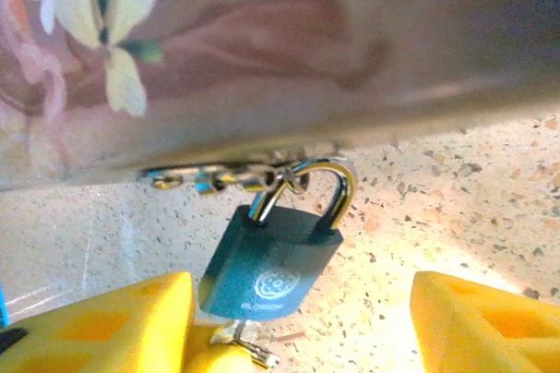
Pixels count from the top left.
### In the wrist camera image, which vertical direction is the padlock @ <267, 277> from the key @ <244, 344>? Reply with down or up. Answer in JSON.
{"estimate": "up"}

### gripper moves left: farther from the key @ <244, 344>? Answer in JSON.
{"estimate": false}

